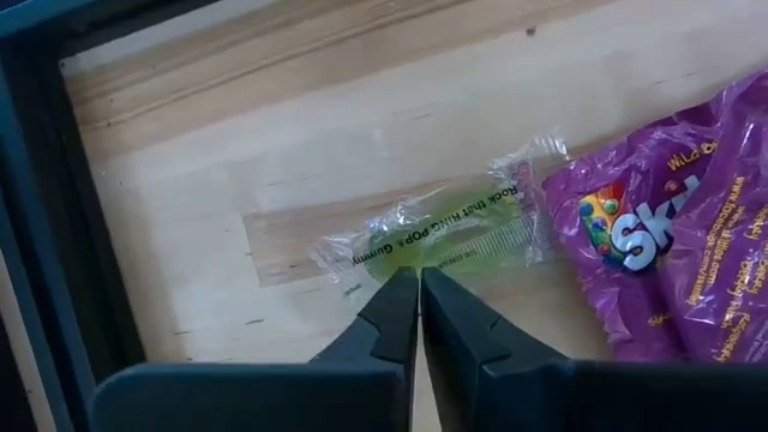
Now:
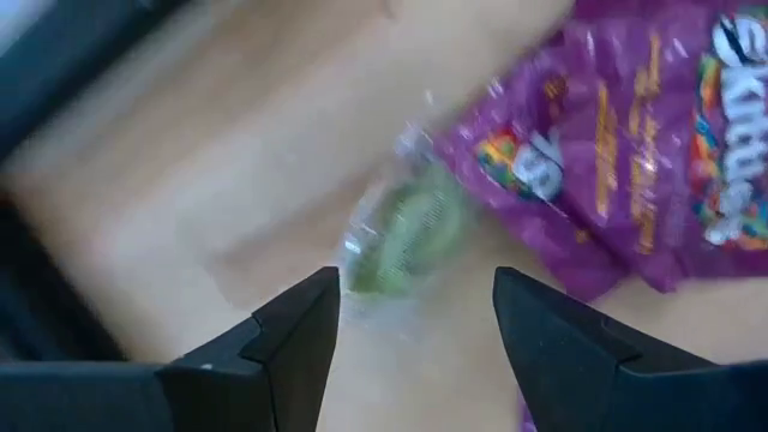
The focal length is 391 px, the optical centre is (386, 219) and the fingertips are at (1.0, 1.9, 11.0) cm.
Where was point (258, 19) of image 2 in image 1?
out of view
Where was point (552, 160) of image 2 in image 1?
[650, 233]
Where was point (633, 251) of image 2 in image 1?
[705, 351]
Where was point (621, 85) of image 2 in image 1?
[757, 185]
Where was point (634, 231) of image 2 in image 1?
[715, 331]
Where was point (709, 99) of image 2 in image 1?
out of view
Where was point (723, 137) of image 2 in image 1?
out of view
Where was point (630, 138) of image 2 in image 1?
[749, 241]
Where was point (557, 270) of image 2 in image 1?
[616, 344]
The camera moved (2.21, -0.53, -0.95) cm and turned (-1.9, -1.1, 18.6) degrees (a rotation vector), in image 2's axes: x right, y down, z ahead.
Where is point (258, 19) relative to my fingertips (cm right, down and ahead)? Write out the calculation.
Same point in image 1: out of view, so can't triangulate
Depth by eye ≈ 12.0 cm
Right of the camera = (x - centre x) × depth / focal length = (258 - 386) × 12.0 / 391 = -3.9 cm
Down from the camera = (y - centre y) × depth / focal length = (19 - 219) × 12.0 / 391 = -6.1 cm
Offset = (right, down, depth) - fingertips = (-3.9, -6.1, 12.0) - (1.0, 1.9, 11.0) = (-4.9, -8.0, 1.0) cm
Is that point where the fingertips would close? no
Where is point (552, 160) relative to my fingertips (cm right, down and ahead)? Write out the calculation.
Same point in image 1: (650, 233)
Lens distortion: small
With the camera's turn undone = (650, 233) rotated by (1.9, 1.1, -18.6) degrees = (650, 133)
Disparity in x = 650 - 552 = 98 px
Pixels from centre = 650 - 386 = 264 px
Depth = (focal length × move right - pixels from centre × move ahead) / disparity = (391 × 2.21 - 264 × (-0.95)) / 98 = (864.11 - (-250.8)) / 98 = 1114.91 / 98 = 11.4 cm
Right of the camera = (x - centre x) × depth / focal length = (552 - 386) × 11.4 / 391 = 4.8 cm
Down from the camera = (y - centre y) × depth / focal length = (160 - 219) × 11.4 / 391 = -1.7 cm
Offset = (right, down, depth) - fingertips = (4.8, -1.7, 11.4) - (1.0, 1.9, 11.0) = (3.8, -3.6, 0.4) cm
Is that point where the fingertips would close? no
